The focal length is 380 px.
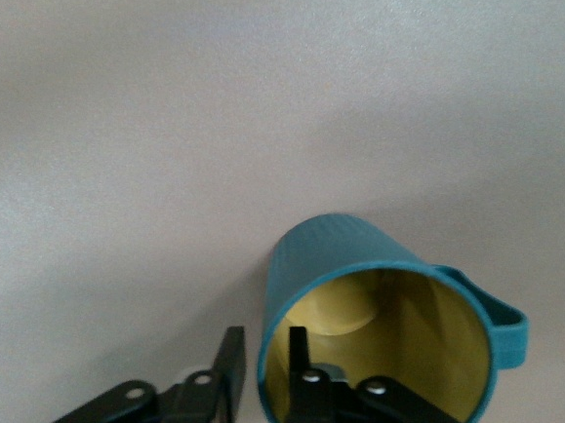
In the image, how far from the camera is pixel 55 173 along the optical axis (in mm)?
202

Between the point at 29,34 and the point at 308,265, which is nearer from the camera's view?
the point at 308,265

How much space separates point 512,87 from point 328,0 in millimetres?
113

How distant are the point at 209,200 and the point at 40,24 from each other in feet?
0.394

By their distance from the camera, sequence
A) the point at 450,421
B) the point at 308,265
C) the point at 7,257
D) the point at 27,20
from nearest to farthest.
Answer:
the point at 450,421
the point at 308,265
the point at 27,20
the point at 7,257

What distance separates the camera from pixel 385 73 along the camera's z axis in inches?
7.94

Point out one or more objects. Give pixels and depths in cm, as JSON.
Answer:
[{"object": "cup", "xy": [339, 256], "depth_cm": 13.9}]

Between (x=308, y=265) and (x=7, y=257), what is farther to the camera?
(x=7, y=257)

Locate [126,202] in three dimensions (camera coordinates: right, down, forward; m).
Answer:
(-0.084, -0.005, 0.206)

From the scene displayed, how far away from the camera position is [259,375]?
0.126m

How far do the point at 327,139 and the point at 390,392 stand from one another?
0.438 feet

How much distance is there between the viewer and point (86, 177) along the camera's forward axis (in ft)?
0.666

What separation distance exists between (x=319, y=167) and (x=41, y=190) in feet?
0.491

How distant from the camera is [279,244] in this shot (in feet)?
0.679

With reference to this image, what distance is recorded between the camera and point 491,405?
9.43 inches

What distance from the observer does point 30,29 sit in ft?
0.620

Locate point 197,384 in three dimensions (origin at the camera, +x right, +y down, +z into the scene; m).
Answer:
(-0.026, 0.053, 0.116)

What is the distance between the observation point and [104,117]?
0.198m
